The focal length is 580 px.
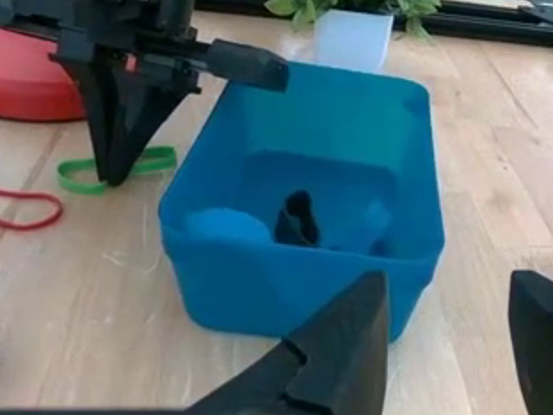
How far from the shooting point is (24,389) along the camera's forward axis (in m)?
0.269

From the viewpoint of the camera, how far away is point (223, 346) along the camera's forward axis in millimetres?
288

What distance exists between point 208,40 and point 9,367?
0.385 meters

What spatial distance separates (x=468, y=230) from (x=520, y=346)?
0.287 m

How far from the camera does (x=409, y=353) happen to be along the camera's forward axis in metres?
0.285

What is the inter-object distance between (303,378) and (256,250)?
0.178 metres

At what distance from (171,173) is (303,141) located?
91 millimetres

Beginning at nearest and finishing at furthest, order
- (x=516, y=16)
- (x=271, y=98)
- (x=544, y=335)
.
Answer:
1. (x=544, y=335)
2. (x=271, y=98)
3. (x=516, y=16)

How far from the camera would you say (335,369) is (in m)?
0.067

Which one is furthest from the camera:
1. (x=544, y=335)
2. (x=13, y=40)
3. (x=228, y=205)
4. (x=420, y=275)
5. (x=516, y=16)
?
(x=516, y=16)

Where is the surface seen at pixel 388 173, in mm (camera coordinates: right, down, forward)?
(81, -24, 409)

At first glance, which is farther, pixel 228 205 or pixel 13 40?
pixel 13 40

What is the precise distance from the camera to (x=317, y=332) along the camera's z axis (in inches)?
3.09

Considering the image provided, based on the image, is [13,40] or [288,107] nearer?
[288,107]

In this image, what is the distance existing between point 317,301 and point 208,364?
2.36 inches

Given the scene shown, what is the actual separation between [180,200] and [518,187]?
25.7 centimetres

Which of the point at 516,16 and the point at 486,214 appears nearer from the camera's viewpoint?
the point at 486,214

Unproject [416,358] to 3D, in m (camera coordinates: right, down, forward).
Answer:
(0.071, 0.076, 0.282)

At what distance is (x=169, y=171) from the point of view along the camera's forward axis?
400mm

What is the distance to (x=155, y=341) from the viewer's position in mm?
290

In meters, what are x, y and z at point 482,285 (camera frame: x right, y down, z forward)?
(0.121, 0.046, 0.324)

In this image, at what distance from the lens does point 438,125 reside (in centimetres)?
47.5

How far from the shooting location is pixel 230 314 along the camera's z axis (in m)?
0.279
